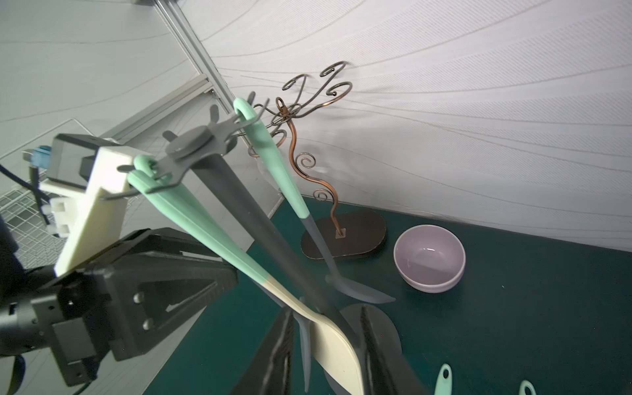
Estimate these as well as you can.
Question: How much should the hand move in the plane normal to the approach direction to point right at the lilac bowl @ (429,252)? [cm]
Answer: To center the lilac bowl @ (429,252) on the tool axis, the gripper moves 20.8 cm to the right and 21.1 cm down.

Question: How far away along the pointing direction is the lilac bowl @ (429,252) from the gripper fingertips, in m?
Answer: 0.285 m along the approach axis.

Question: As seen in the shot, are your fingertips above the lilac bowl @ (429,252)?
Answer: No.

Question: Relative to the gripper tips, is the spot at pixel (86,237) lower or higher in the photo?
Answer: In the photo, the spot at pixel (86,237) appears higher than the gripper tips.

